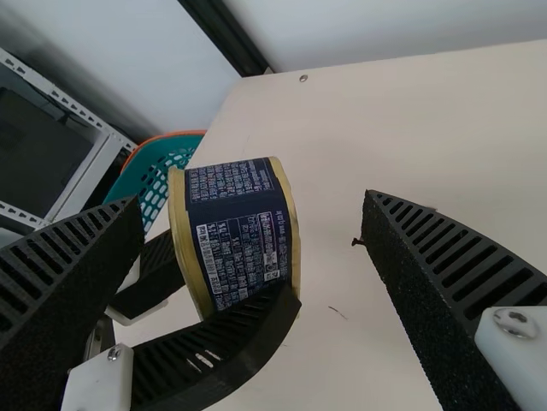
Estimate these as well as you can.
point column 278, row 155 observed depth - 47 centimeters
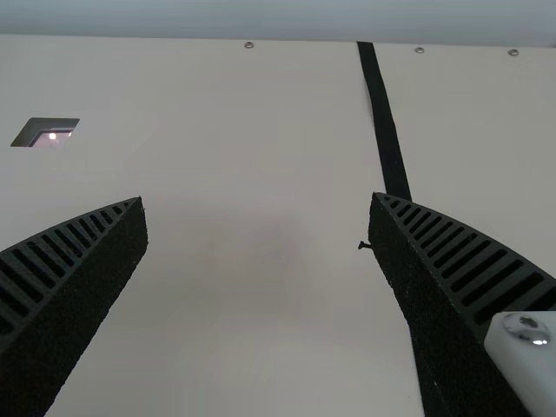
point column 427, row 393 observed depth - 24 centimeters
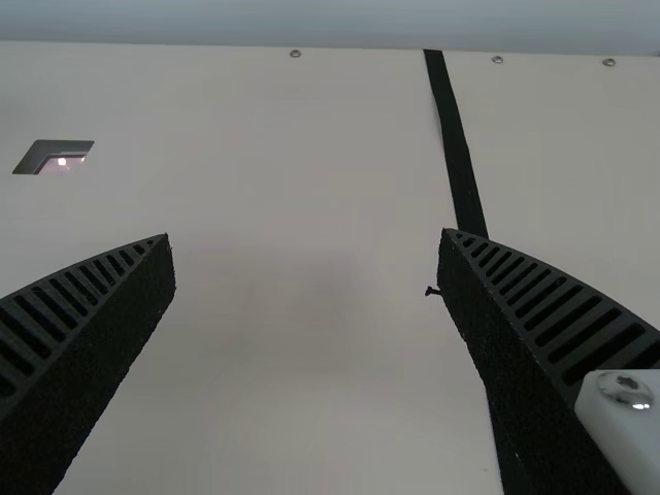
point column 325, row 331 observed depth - 29 centimeters
